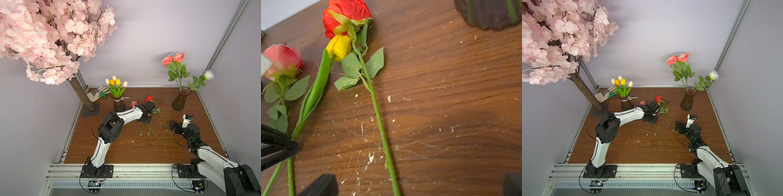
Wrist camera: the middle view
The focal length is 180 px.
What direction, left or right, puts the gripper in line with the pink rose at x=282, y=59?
left
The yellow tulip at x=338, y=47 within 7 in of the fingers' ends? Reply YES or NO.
NO
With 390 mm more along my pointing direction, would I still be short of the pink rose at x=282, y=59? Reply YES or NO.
NO
